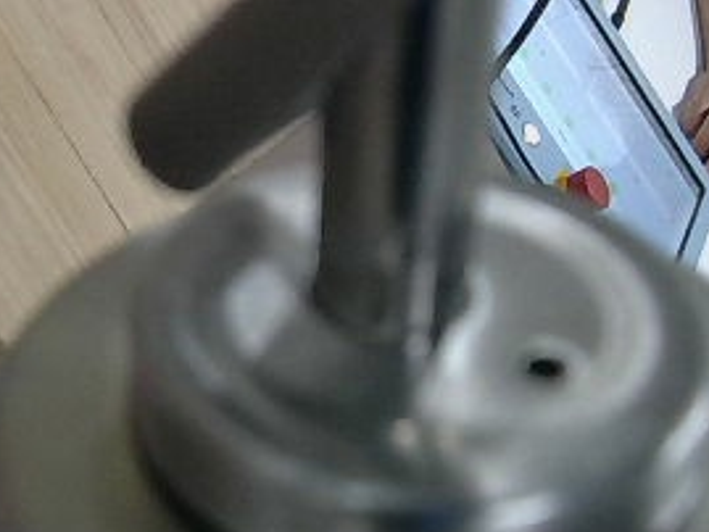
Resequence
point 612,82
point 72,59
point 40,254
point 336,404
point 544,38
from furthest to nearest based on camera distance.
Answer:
point 612,82 > point 544,38 > point 72,59 > point 40,254 > point 336,404

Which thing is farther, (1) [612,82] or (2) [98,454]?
(1) [612,82]

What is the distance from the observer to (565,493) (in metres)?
0.119

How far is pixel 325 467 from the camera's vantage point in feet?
0.385

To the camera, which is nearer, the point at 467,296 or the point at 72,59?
the point at 467,296

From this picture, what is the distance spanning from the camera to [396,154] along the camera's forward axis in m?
0.114

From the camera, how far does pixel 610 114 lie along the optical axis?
0.885 m

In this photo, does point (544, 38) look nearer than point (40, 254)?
No

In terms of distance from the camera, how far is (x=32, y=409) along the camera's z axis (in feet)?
0.455

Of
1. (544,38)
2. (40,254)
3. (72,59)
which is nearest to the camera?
(40,254)

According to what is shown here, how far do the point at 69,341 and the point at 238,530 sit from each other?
0.120 feet

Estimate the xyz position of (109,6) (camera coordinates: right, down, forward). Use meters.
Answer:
(-0.080, -0.085, 0.391)

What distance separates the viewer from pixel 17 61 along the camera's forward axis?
35.3 cm

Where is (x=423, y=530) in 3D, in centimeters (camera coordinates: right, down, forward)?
(0.6, 2.5, 11.6)

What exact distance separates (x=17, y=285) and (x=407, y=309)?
0.225 meters

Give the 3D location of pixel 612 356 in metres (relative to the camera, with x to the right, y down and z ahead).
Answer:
(0.027, 0.009, 0.131)

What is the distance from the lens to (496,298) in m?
0.135

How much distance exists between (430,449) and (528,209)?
0.037 metres

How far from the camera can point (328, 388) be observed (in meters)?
0.124

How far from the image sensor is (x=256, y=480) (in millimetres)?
118

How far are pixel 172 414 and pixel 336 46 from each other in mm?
42

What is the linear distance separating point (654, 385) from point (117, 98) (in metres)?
0.281
